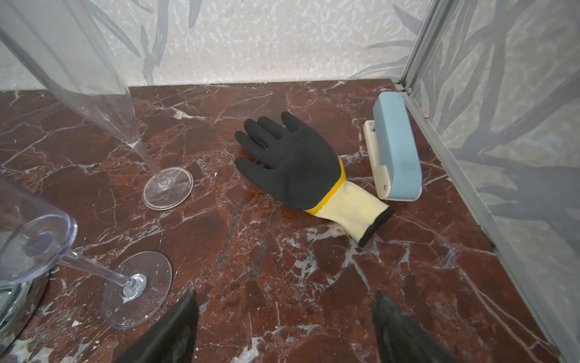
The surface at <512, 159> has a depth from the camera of two hundred eighty-four millimetres.
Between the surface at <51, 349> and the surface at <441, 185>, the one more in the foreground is the surface at <51, 349>.
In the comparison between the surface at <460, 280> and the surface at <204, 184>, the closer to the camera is the surface at <460, 280>.
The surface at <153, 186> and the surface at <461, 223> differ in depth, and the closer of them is the surface at <461, 223>.
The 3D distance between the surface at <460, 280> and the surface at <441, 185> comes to one hundred twenty millimetres.
